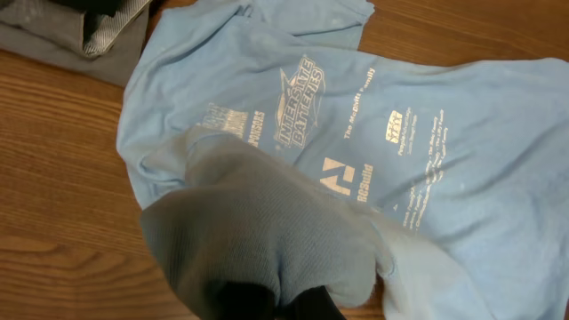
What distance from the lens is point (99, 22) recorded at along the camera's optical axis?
296 millimetres

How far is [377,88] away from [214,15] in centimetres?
22.8

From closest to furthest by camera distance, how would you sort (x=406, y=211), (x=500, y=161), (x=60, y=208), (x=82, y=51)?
1. (x=82, y=51)
2. (x=60, y=208)
3. (x=406, y=211)
4. (x=500, y=161)

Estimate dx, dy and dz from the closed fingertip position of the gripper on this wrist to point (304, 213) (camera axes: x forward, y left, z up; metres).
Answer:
(0.003, -0.008, 0.016)

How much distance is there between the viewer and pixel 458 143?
393 millimetres

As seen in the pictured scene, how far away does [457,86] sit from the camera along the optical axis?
403mm

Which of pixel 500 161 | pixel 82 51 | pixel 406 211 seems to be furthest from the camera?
pixel 500 161

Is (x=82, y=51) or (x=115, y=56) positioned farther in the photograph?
(x=115, y=56)

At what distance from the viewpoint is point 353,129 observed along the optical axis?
37.0 centimetres

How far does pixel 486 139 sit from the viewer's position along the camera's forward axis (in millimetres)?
401

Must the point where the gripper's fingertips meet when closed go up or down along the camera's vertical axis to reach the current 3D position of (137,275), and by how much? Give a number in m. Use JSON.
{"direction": "down", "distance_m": 0.090}

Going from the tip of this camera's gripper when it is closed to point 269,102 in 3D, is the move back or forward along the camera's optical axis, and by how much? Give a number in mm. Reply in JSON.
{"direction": "forward", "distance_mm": 261}

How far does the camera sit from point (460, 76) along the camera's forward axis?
0.406 meters

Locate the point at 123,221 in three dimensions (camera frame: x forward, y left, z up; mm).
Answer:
(313, 177, -67)

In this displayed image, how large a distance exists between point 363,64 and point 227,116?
0.633 ft

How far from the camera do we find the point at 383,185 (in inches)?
14.48

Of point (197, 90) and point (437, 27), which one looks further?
point (437, 27)

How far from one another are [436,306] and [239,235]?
35.4cm

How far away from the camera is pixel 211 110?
1.127ft

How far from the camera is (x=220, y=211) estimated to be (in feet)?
0.313

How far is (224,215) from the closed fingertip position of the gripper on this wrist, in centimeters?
2.4

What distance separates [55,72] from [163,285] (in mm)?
266

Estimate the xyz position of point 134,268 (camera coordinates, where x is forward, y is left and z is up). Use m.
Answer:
(0.309, 0.162, -0.117)

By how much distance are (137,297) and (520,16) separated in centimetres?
64.9

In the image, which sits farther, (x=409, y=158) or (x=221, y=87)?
(x=409, y=158)

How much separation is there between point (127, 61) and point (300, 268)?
324mm

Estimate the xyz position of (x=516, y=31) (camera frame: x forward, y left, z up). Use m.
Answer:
(0.433, -0.352, 0.195)
